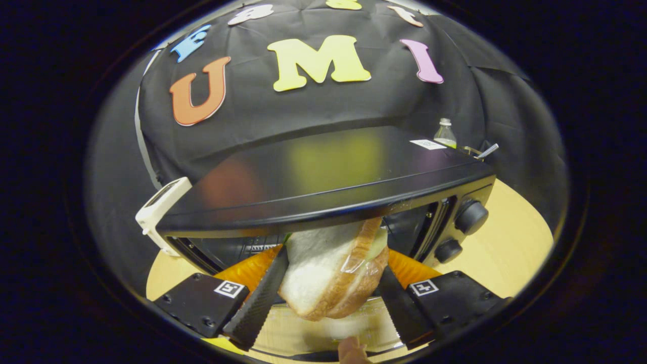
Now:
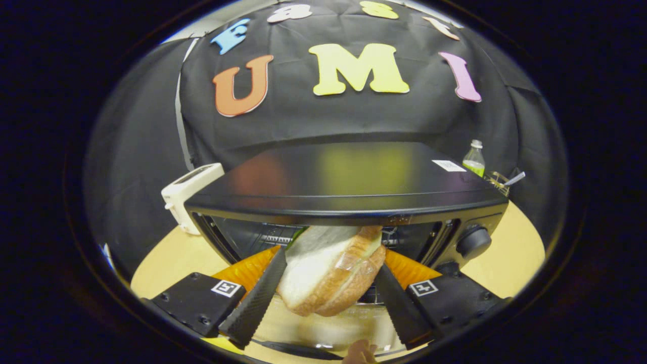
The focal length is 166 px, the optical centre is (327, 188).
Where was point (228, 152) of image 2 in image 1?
[192, 163]
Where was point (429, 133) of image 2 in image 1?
[395, 117]
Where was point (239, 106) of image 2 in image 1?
[198, 113]
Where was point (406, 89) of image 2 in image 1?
[368, 76]
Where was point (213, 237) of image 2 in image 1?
[195, 258]
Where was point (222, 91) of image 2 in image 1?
[179, 100]
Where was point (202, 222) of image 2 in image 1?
[180, 245]
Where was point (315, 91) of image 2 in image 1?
[275, 87]
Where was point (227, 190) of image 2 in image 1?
[199, 205]
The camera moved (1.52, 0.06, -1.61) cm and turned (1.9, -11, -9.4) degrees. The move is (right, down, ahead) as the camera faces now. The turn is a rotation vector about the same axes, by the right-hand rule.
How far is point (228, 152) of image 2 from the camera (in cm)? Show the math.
Match in image 1: (192, 163)
Lens distortion: too large to triangulate
Estimated depth ~ 57.4 cm
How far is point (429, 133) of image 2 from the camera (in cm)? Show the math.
Match in image 1: (395, 117)
Lens distortion: too large to triangulate
Estimated depth ~ 46.3 cm
